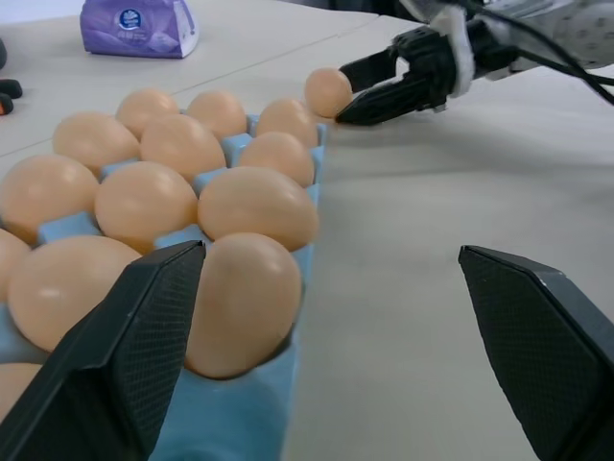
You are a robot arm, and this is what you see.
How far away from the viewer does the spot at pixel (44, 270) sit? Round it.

About 4 in

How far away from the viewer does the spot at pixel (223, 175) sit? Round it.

About 6 in

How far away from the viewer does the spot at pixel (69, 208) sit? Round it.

About 6 in

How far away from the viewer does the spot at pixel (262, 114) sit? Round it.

About 10 in

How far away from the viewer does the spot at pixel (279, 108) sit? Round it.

About 9 in

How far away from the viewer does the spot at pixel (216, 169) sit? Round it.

About 8 in

